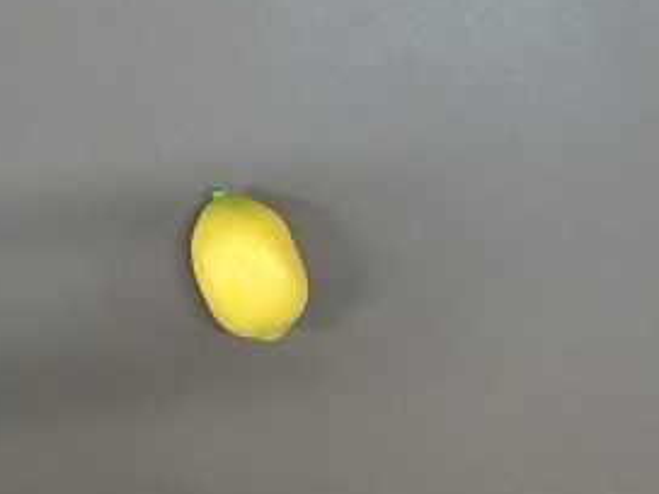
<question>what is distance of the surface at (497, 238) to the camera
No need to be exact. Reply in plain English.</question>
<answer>Depth: 0.58m.</answer>
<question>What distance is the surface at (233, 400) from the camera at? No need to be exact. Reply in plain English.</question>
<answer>Roughly 0.60m from the viewpoint.</answer>
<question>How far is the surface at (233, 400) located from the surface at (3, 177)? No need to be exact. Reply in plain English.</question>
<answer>I'd say 0.20m.</answer>
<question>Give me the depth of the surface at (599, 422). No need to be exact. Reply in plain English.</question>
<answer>Depth: 0.60m.</answer>
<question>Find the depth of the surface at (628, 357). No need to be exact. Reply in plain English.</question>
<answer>0.59m, roughly.</answer>
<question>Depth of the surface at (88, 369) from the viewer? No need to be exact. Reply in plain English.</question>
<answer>Looks like 0.60m.</answer>
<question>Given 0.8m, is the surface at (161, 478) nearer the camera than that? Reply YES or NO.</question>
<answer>YES</answer>
